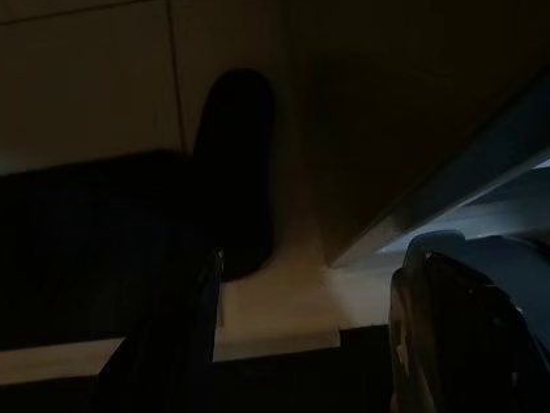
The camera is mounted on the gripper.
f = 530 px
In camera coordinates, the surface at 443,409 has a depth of ten centimetres.
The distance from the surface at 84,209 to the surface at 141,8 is twenty-four centimetres.
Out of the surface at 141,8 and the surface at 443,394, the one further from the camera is the surface at 141,8.
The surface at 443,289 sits ten centimetres from the camera.
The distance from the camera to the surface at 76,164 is fifty-seven centimetres.
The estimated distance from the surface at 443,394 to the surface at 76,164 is fifty-four centimetres.
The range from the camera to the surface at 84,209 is fifty-six centimetres.
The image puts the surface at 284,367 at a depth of fifty-two centimetres.
